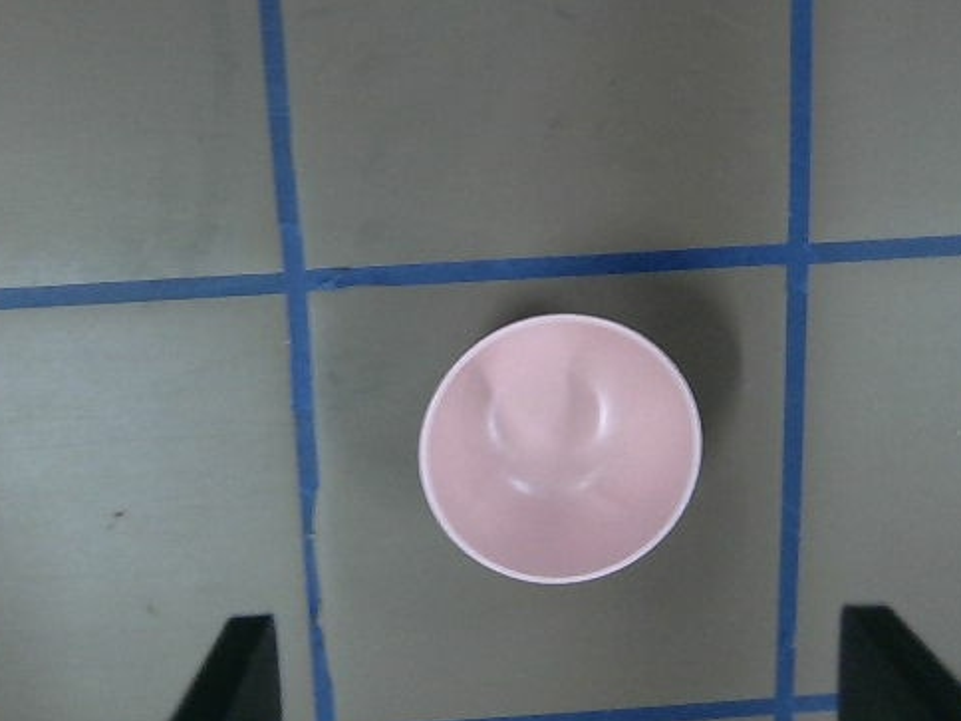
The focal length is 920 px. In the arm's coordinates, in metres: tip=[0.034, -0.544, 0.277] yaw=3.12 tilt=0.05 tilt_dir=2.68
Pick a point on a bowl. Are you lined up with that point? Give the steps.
Bowl: pixel (562, 426)
Going straight down, the gripper lands at: (489, 351)
Gap right in the image ~ 0.035 m
Gap up in the image ~ -0.038 m
Image right, in the arm's axes = (cos(yaw), sin(yaw)) = (cos(3.12), sin(3.12)) = (-1.000, 0.022)
Image up, in the arm's axes = (-sin(yaw), cos(yaw)) = (-0.022, -1.000)
Move = gap right * image right + gap up * image up = 0.035 * (-1.000, 0.022) + (-0.038) * (-0.022, -1.000) = (-0.034, 0.039) m
Goal = tip + move = (0.034, -0.544) + (-0.034, 0.039) = (0.000, -0.505) m
Distance to move = sqrt((-0.034)**2 + 0.039**2) = 0.052 m
Lined up (within 0.02 m)? 0.052 >= 0.02, so no
